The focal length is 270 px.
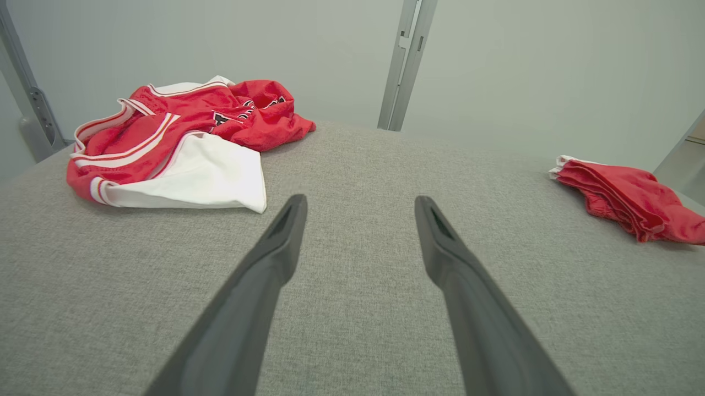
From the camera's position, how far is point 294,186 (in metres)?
0.287

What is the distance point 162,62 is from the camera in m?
0.712

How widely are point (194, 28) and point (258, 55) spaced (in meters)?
0.169

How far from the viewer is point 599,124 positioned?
81.6 cm

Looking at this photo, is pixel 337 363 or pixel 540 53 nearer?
pixel 337 363

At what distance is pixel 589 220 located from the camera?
321 millimetres

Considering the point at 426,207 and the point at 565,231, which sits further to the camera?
the point at 565,231

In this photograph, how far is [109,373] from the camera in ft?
0.470

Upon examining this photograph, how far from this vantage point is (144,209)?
0.233 metres

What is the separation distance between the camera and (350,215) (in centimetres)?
26.3

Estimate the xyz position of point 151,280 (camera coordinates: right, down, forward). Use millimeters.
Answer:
(-144, 66, 185)

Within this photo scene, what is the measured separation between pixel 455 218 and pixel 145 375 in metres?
0.278

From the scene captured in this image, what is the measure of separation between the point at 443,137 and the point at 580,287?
658 mm

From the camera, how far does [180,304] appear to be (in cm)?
17.7

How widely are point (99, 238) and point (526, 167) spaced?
53.4 cm

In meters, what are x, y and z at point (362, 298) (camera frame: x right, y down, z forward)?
(0.007, 0.083, 0.199)

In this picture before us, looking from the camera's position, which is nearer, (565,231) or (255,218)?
(255,218)
